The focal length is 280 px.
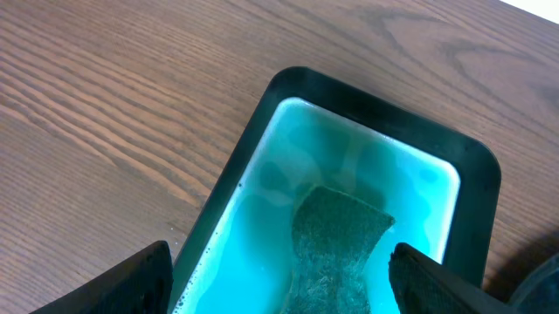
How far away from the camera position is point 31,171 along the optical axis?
22.0 cm

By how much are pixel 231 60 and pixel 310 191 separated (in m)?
0.148

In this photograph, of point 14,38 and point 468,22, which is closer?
point 14,38

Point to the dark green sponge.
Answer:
[336,253]

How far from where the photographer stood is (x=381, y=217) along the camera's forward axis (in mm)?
197

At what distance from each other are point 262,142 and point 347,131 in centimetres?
7.4

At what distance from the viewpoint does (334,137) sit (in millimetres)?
243

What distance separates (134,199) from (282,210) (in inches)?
4.54

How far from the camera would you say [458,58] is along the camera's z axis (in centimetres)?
28.9

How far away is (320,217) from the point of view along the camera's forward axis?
0.197m

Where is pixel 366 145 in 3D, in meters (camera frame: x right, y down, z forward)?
(0.072, -0.011, 0.244)

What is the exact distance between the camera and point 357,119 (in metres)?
0.243

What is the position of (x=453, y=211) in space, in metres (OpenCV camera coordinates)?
(0.141, 0.044, 0.231)

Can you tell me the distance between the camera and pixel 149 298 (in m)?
0.083

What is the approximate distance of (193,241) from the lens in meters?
0.188

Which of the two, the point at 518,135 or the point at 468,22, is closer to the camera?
the point at 518,135

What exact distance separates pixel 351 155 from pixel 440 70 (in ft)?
0.456
